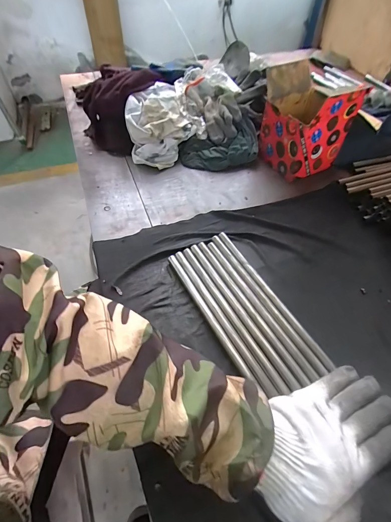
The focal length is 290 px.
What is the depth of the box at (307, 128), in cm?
61.5
